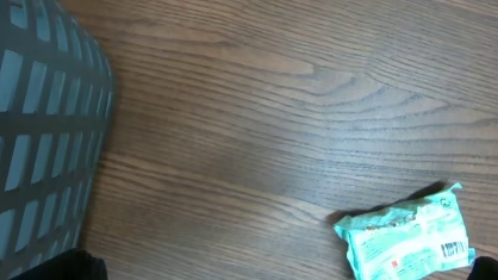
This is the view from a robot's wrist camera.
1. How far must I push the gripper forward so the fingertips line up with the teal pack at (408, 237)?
around 7.5 in
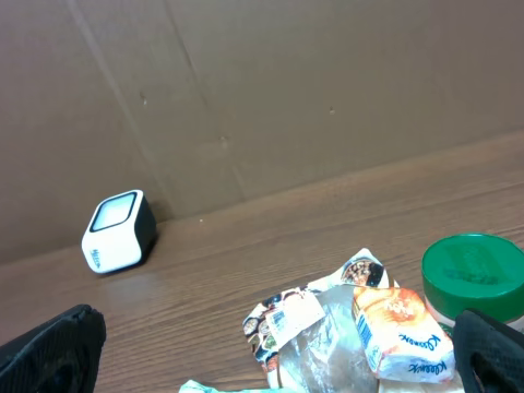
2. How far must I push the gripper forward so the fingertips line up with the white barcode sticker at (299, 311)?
around 6.6 in
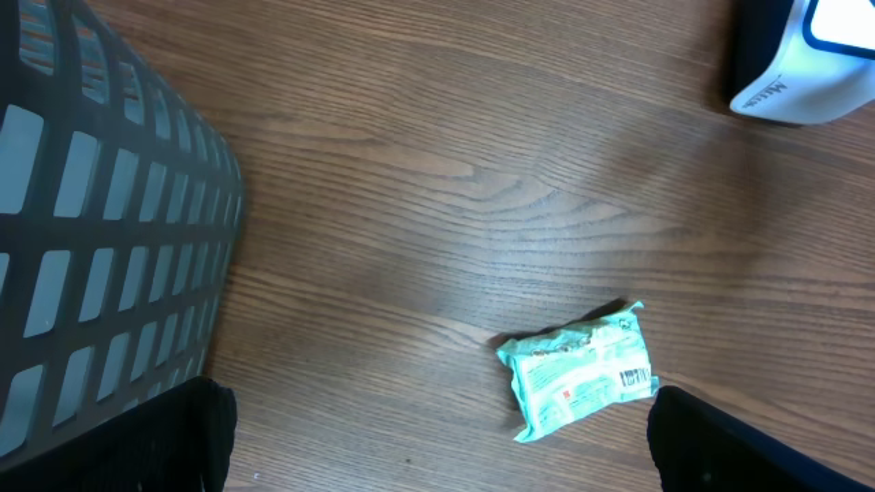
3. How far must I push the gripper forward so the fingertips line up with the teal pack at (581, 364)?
around 7.5 in
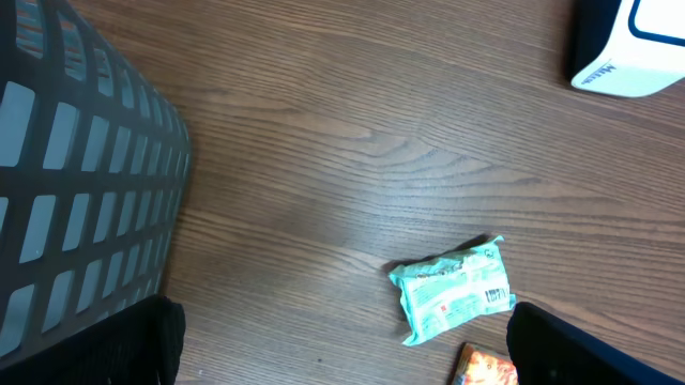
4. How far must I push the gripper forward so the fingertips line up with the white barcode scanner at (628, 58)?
around 10.2 in
